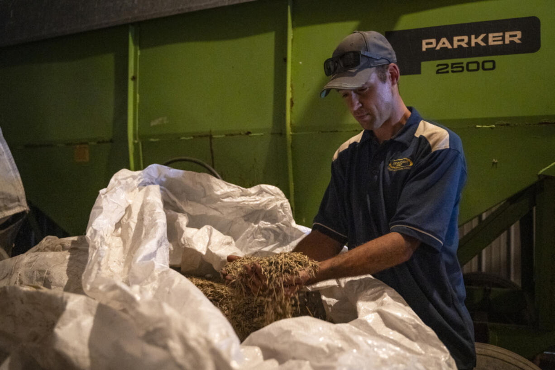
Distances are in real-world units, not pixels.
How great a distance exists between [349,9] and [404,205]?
1.31m

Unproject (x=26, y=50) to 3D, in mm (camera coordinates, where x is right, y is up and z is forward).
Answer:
(-1659, 890, 2691)

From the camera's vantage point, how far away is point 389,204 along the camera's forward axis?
1.36m

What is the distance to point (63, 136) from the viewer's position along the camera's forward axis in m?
2.64

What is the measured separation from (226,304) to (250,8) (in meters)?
1.62

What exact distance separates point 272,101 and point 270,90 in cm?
6

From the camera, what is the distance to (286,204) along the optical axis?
1852mm

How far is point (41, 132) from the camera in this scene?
2697 millimetres

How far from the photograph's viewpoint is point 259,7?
223 centimetres

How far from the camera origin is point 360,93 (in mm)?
1406

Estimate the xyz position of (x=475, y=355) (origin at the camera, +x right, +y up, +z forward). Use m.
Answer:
(0.61, -0.52, 1.25)

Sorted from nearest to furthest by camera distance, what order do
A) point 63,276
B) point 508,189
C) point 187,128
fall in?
point 63,276 < point 508,189 < point 187,128

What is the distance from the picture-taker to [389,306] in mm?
1131

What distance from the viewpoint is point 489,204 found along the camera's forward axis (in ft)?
6.48

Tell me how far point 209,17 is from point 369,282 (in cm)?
176

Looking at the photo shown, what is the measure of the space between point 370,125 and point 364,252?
48 centimetres

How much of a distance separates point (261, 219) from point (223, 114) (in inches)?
29.6

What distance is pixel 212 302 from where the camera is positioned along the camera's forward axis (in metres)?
1.44

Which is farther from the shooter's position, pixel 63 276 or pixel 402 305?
pixel 63 276

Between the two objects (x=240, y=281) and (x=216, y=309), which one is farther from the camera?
(x=240, y=281)

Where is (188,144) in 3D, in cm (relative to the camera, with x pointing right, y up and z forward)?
(-53, 24, 240)

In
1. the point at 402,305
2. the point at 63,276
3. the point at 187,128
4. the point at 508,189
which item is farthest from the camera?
the point at 187,128
